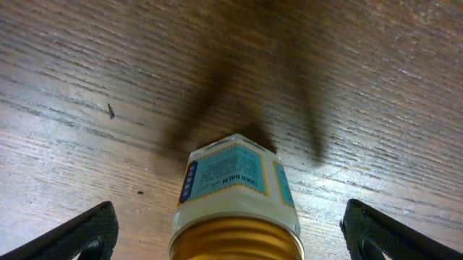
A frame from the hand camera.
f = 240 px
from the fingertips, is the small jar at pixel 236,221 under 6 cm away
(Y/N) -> Y
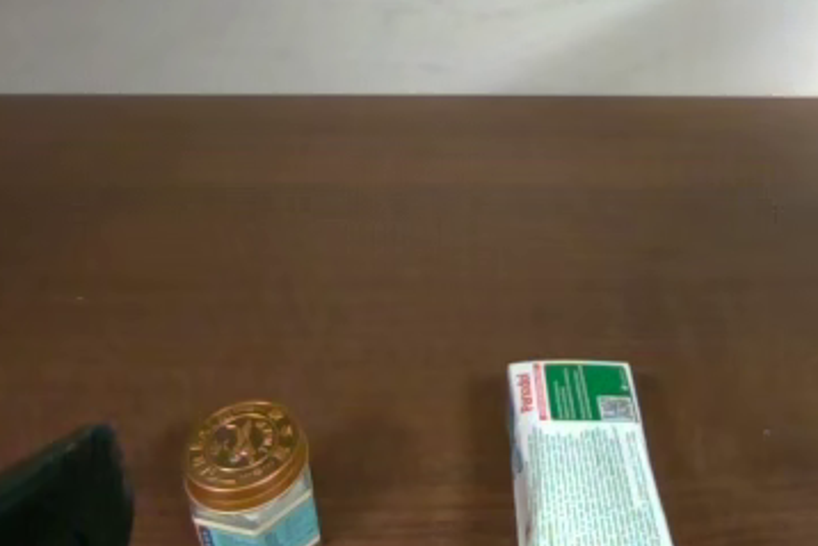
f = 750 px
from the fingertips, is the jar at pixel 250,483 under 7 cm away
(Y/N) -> N
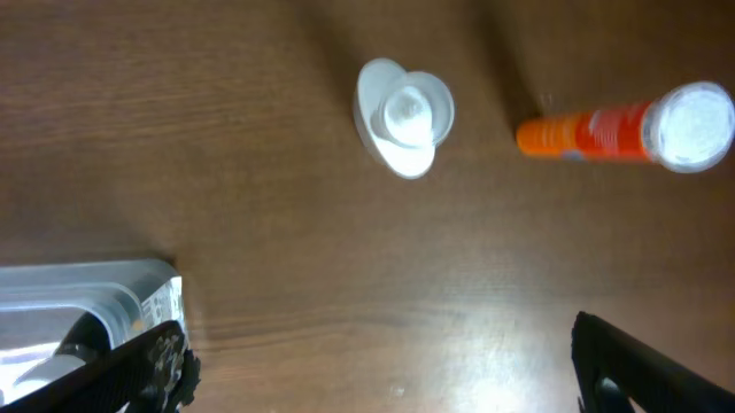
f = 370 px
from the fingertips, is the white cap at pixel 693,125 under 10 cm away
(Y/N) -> N
